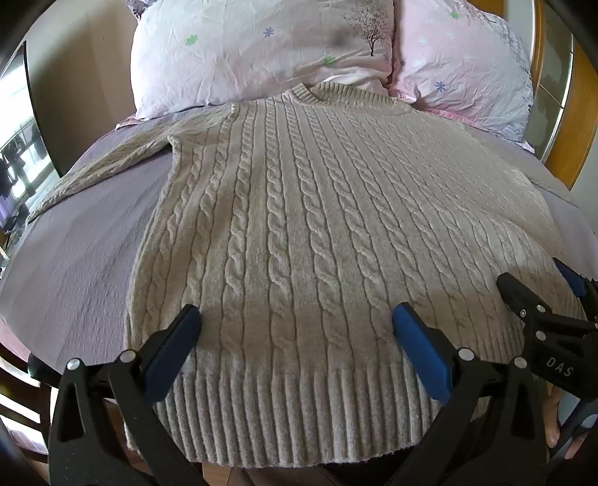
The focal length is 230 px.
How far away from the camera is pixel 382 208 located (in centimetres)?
16.0

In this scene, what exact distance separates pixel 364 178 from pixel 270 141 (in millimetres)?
112

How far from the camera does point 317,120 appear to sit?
27.4 cm

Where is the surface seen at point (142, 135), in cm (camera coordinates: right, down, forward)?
(-24.0, -17.2, 26.5)

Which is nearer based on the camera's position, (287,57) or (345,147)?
(345,147)

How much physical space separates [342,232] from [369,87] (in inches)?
14.03

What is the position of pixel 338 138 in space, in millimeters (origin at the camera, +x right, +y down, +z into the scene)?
(46, -122, 237)

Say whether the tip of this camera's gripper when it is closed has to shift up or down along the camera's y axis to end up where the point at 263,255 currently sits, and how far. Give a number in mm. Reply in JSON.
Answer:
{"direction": "up", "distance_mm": 30}

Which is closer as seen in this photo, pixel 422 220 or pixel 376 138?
pixel 422 220

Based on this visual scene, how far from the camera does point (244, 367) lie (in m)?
0.093

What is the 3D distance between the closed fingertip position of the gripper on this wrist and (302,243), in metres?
0.038

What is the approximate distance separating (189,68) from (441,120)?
46.6cm

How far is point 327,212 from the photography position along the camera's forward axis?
0.511ft

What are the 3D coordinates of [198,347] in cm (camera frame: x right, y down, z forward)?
(-4.8, 4.8, 9.6)

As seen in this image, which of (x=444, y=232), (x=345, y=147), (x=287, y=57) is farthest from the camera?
(x=287, y=57)

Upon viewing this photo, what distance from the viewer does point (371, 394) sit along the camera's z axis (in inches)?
3.32

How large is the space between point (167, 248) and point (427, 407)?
17.0 cm

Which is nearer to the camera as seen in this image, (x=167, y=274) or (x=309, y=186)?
(x=167, y=274)

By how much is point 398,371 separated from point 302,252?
0.084m

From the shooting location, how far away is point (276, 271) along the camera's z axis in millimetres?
125

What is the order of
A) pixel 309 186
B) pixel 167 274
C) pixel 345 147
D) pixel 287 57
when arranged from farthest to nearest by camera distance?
pixel 287 57
pixel 345 147
pixel 309 186
pixel 167 274

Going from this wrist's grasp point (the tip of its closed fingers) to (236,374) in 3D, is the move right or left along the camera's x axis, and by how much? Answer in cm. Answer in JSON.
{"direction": "left", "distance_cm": 2.8}

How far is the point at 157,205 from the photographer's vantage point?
5.98 inches

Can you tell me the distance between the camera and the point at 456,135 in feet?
0.934

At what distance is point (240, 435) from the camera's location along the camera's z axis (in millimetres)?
71

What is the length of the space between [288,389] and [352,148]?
0.721 ft

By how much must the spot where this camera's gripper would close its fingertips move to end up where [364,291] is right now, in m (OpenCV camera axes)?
(0.036, -0.011, -0.013)
